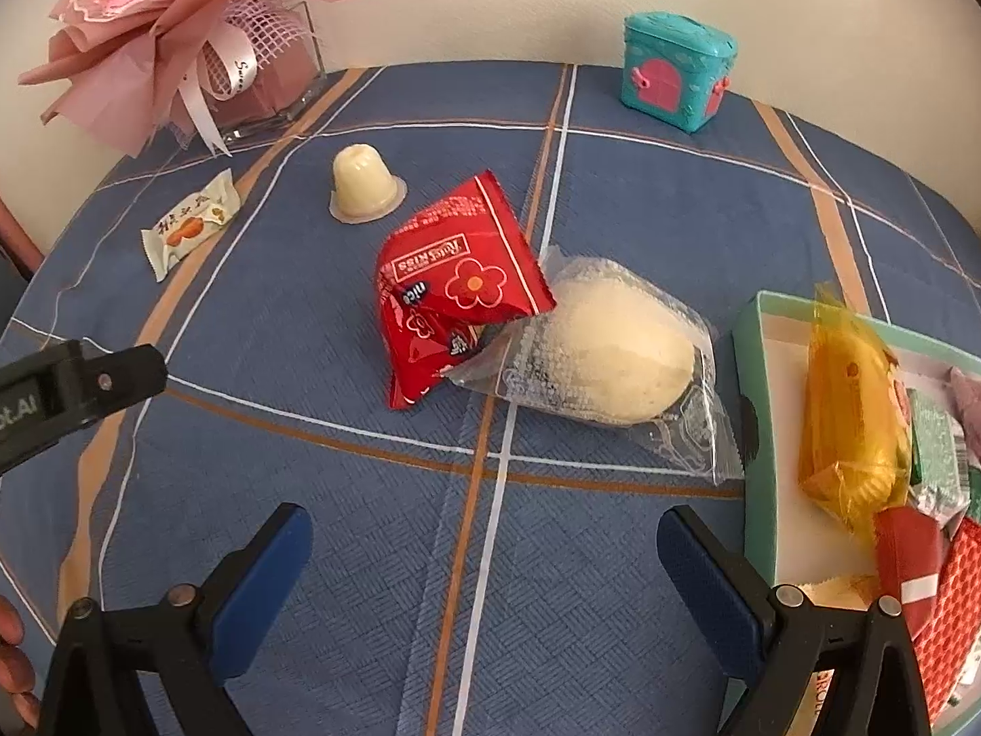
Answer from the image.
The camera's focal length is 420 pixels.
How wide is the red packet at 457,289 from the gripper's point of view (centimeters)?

I'd put it at 6.5 centimeters.

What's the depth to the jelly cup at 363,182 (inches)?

The depth is 8.2 inches.

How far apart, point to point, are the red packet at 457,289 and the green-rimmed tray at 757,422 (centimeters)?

Just about 12.3 centimeters.

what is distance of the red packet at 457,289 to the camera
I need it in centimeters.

Close to 13.4 centimeters.

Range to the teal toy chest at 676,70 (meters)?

Roughly 0.214 meters.

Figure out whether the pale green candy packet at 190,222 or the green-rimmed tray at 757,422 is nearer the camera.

The green-rimmed tray, by the look of it.

